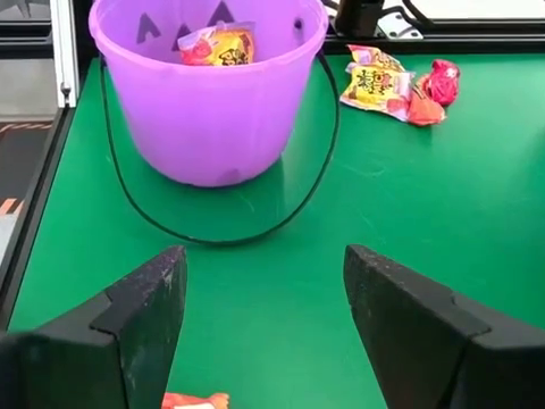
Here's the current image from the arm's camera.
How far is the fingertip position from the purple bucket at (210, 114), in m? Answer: 0.158 m
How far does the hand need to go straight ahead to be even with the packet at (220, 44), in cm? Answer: 27.6 cm
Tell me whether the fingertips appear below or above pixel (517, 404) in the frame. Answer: above
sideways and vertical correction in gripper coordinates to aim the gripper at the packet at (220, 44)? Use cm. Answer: 2.0 cm left and 7.2 cm up
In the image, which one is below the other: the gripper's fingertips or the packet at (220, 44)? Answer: the gripper's fingertips
